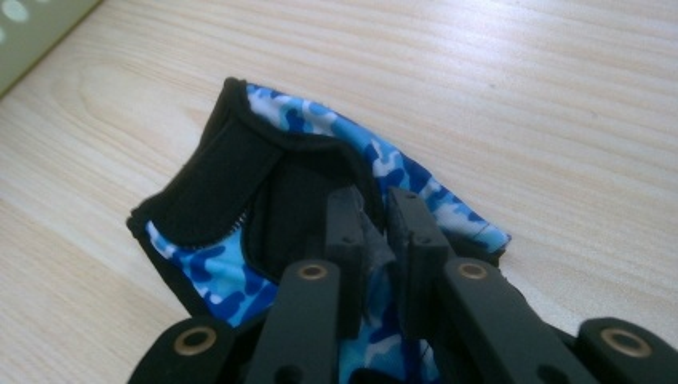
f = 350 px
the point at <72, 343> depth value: 4.5in
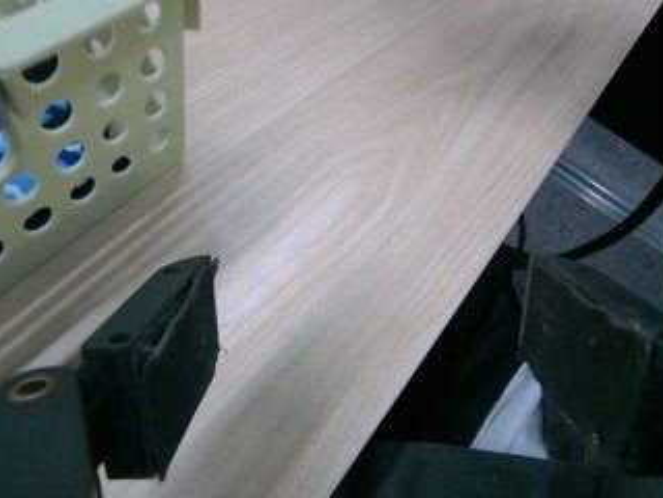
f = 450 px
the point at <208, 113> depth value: 7.6in
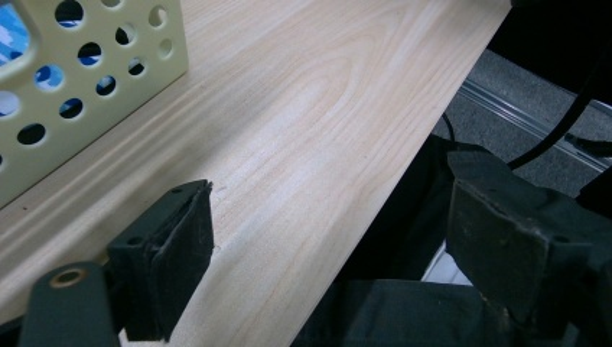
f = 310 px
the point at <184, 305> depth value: 3.0in
